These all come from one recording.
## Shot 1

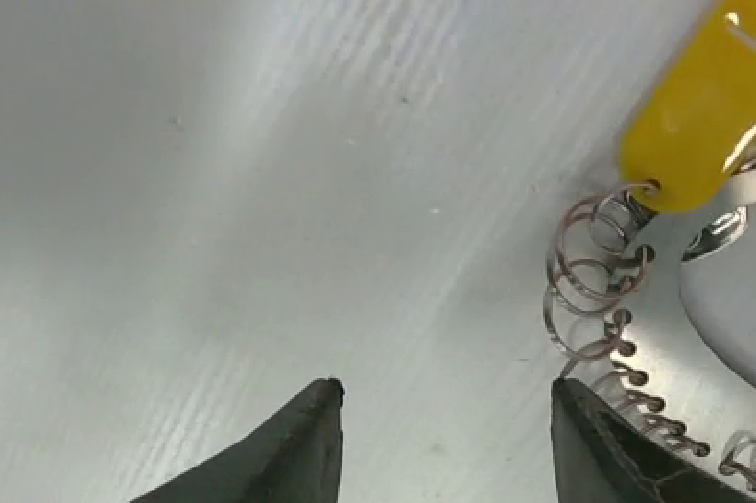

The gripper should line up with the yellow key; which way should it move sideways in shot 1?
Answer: right
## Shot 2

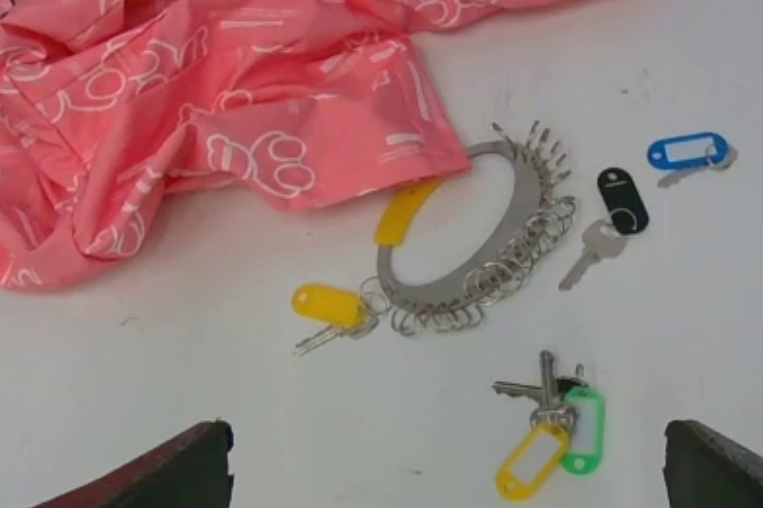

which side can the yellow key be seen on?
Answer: right
